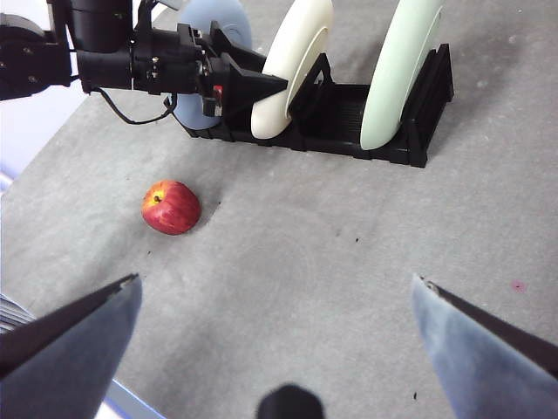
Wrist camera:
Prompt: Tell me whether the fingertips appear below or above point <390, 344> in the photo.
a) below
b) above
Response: b

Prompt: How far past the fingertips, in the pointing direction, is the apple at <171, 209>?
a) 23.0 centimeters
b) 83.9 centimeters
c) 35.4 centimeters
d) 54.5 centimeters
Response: c

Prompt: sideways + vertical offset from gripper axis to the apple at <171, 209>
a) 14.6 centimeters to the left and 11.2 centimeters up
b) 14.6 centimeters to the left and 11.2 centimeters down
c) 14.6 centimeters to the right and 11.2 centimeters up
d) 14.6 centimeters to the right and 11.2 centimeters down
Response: b

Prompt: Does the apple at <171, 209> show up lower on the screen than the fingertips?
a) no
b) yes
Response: a

